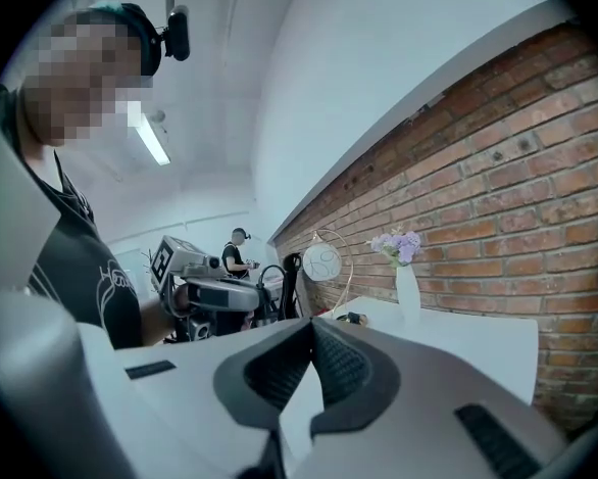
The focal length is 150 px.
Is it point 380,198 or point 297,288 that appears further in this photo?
point 297,288

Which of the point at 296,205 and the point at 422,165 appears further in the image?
the point at 296,205

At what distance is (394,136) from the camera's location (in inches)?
18.30

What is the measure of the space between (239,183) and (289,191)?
2.286 meters

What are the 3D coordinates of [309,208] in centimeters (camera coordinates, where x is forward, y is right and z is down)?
(126.9, 8.8, -25.6)

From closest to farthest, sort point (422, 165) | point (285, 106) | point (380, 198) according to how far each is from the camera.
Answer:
point (422, 165) → point (380, 198) → point (285, 106)

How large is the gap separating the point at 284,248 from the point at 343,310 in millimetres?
1678

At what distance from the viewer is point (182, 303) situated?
0.576 ft

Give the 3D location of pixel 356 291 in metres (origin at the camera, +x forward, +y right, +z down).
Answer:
(0.881, 0.354, 0.323)

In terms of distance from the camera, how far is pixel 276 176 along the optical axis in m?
1.510

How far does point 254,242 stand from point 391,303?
262.9 cm

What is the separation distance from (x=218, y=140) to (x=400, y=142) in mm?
2772

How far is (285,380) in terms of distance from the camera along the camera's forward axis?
0.064 metres

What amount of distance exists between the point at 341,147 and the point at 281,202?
99.9 centimetres

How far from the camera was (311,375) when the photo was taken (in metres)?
0.346

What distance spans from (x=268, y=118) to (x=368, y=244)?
162.9 cm

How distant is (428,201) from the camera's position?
41.5 cm

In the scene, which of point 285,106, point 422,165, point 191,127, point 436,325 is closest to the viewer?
point 436,325

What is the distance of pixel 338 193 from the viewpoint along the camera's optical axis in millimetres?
878

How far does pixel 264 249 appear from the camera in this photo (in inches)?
115.15

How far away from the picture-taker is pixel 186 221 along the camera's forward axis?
261.7cm

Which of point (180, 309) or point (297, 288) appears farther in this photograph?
point (297, 288)

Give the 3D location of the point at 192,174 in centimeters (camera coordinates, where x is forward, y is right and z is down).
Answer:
(275.3, -222.2, -135.3)
